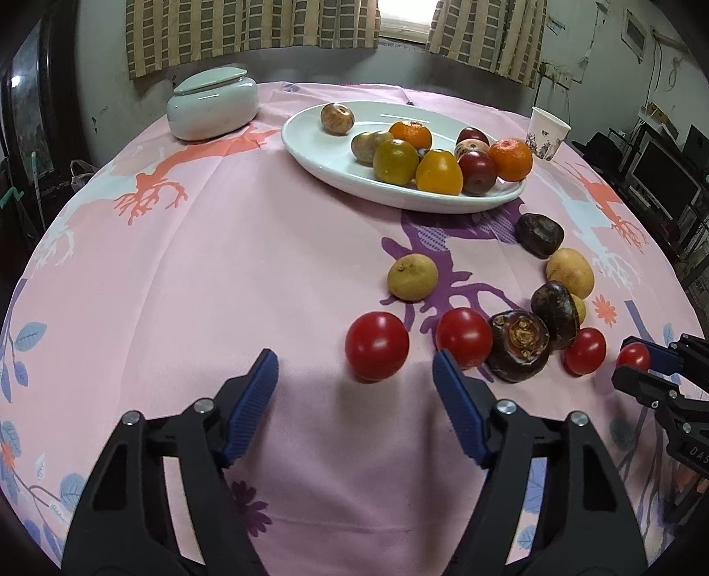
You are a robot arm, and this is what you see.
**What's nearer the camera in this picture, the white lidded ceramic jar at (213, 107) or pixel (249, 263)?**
pixel (249, 263)

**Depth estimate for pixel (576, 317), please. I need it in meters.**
~0.12 meters

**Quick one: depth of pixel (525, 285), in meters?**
~0.17 meters

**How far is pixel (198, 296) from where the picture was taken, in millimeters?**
~143 millimeters

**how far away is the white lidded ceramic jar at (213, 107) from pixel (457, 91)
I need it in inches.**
~38 inches

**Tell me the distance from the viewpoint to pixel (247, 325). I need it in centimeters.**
~14 centimeters

